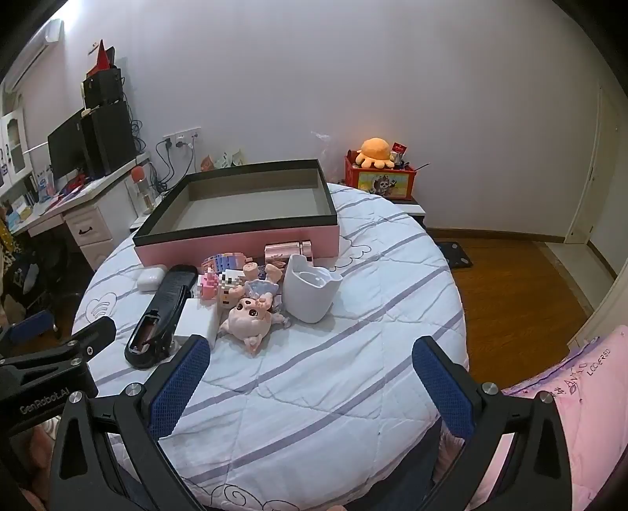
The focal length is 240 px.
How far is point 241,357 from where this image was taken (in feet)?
0.679

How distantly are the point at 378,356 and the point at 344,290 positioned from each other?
87 mm

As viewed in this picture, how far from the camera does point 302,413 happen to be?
0.166m

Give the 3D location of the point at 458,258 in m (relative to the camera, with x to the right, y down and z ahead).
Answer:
(0.974, -0.072, 1.370)

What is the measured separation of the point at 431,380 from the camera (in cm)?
8.3

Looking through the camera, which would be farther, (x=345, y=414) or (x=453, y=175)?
(x=453, y=175)

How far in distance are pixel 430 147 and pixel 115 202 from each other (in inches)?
66.68

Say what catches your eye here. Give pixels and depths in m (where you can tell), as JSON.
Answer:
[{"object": "white charger", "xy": [198, 317], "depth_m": 0.221}, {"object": "rose-gold case", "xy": [289, 250]}, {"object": "white earbud case", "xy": [151, 278], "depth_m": 0.267}, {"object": "white cup", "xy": [310, 291], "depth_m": 0.214}, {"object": "orange plush", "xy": [375, 152], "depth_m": 1.007}, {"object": "pig figurine", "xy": [249, 317], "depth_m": 0.209}]

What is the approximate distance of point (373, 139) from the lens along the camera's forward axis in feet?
3.296

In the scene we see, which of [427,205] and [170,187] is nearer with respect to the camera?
[170,187]

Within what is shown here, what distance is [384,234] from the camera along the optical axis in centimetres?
34.3

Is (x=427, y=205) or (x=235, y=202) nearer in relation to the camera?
(x=235, y=202)

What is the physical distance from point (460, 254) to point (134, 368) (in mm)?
1715

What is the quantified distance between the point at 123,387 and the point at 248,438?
5.59 inches

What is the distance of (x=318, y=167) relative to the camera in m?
0.436

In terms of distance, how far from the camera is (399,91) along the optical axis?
0.938 metres

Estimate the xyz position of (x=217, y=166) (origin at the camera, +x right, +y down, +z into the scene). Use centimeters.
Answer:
(-45.7, -51.1, 107.2)

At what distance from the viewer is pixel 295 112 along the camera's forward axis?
103.1 cm
